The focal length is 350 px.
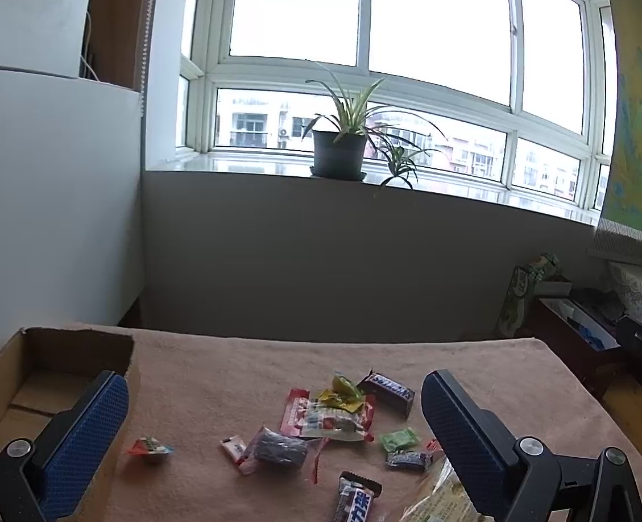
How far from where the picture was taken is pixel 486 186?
1.556m

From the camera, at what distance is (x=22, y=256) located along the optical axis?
1.089 ft

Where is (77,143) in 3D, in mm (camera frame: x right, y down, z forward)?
(-392, -199, 448)

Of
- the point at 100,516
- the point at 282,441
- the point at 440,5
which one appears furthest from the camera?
the point at 440,5

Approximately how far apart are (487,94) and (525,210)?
1003mm

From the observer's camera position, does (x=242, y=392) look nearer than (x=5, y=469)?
No

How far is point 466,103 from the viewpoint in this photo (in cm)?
155.4

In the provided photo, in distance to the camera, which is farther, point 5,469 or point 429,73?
point 429,73

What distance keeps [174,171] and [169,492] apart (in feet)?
2.386

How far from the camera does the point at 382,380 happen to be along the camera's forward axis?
405mm

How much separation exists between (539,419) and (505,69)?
73.46 inches

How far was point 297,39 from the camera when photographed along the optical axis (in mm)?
1371

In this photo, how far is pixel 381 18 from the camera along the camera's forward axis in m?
1.377

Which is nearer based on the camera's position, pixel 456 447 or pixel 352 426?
pixel 456 447

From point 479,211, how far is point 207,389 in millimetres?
855

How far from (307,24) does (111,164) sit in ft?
4.031

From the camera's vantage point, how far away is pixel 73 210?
0.465 meters

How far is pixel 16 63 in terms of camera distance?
0.249 meters

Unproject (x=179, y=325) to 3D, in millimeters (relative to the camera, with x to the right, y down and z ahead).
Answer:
(-395, 182, 915)

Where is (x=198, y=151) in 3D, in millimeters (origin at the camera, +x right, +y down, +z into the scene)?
(-530, -488, 1423)

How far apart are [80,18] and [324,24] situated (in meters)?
1.291

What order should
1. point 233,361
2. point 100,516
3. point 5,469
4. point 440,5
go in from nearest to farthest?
1. point 5,469
2. point 100,516
3. point 233,361
4. point 440,5

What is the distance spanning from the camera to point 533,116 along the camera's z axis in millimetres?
1608
